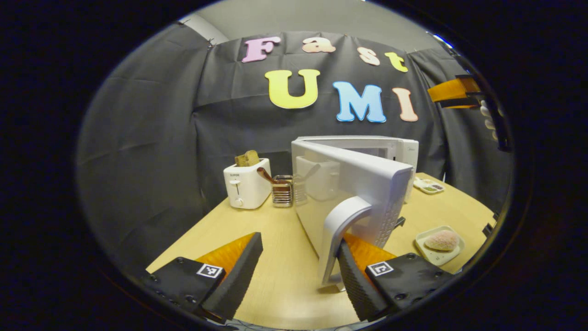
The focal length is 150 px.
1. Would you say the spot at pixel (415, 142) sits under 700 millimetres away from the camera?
yes
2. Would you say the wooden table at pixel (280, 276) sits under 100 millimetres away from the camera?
no
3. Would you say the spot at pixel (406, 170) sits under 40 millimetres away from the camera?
no
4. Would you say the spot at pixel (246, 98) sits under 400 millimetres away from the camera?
no
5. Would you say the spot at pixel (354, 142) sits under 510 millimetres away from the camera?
yes
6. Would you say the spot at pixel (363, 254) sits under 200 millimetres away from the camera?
yes
